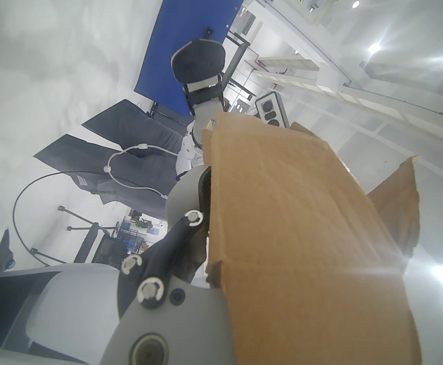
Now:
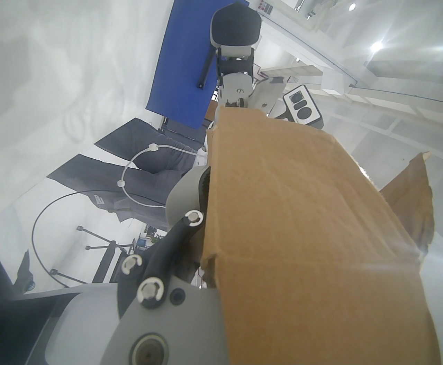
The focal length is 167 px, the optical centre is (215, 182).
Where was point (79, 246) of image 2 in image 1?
[60, 226]
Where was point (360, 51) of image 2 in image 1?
[357, 51]
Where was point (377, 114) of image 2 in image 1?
[366, 116]
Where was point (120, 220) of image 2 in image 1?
[104, 202]
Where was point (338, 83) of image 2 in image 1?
[333, 80]
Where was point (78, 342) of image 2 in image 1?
[59, 316]
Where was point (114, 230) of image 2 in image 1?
[97, 212]
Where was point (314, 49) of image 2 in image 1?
[313, 43]
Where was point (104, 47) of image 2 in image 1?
[93, 30]
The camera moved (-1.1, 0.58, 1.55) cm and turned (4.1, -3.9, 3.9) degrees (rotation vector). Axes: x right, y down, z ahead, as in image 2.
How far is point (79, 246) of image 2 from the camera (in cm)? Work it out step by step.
In image 1: (60, 226)
Lens distortion: too large to triangulate
Estimated depth ≈ 190.6 cm
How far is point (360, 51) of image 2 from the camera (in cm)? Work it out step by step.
In image 1: (357, 51)
Lens distortion: too large to triangulate
Estimated depth ≈ 425.5 cm
